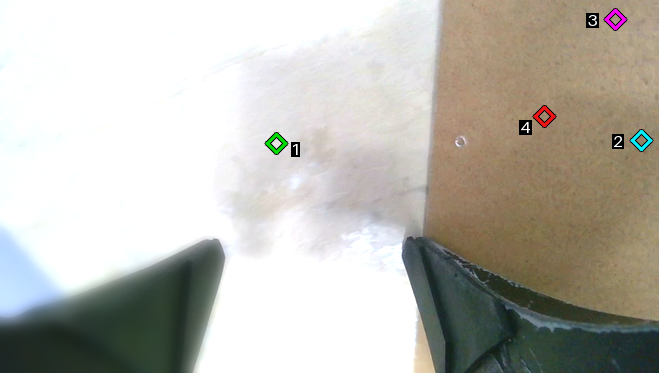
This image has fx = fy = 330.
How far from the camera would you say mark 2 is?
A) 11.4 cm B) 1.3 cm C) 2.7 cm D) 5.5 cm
A) 11.4 cm
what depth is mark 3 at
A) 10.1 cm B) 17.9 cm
A) 10.1 cm
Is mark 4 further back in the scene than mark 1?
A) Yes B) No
B) No
